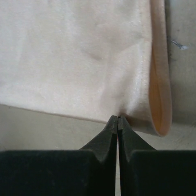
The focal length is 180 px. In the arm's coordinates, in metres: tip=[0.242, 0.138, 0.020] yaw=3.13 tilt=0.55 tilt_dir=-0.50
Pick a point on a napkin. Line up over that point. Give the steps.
Napkin: pixel (45, 53)
Spot straight below the gripper: (122, 112)
Gap right in the image ≈ -0.076 m
Gap up in the image ≈ 0.041 m
Image right, in the arm's axes = (cos(yaw), sin(yaw)) = (cos(3.13), sin(3.13)) = (-1.000, 0.012)
Image up, in the arm's axes = (-sin(yaw), cos(yaw)) = (-0.012, -1.000)
Move = gap right × image right + gap up × image up = -0.076 × (-1.000, 0.012) + 0.041 × (-0.012, -1.000) = (0.076, -0.042) m
New position = tip + move = (0.242, 0.138) + (0.076, -0.042) = (0.318, 0.096) m
Length of the move = √(0.076² + (-0.042)²) = 0.087 m
Lined up to begin with (within 0.02 m)? 0.087 ≥ 0.02, so no
